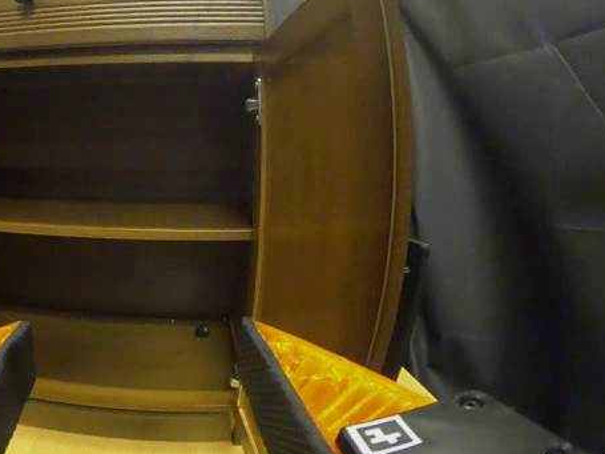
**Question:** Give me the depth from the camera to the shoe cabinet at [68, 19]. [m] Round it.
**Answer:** around 0.36 m

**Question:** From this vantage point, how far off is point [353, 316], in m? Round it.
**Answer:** around 0.26 m

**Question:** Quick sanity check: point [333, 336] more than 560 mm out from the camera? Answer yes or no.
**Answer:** no

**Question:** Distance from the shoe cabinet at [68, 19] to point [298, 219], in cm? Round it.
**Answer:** around 35 cm

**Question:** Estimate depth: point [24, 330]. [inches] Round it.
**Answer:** around 5 in

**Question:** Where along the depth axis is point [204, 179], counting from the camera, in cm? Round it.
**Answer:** around 77 cm

